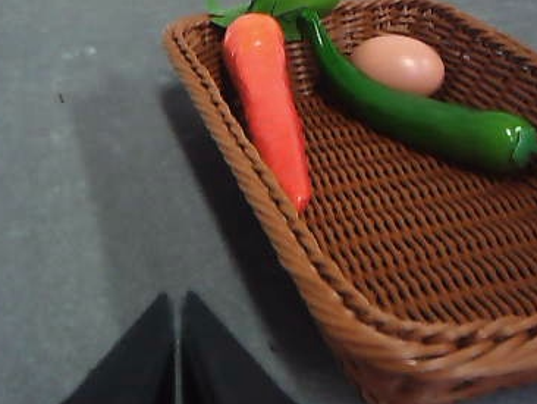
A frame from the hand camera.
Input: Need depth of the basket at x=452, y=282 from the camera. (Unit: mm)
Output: 296 mm
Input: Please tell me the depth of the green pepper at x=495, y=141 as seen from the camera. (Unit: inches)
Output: 13.4 in
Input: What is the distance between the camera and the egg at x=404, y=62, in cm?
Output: 41.1 cm
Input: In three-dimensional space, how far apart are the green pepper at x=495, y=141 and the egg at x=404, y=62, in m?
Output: 0.088 m
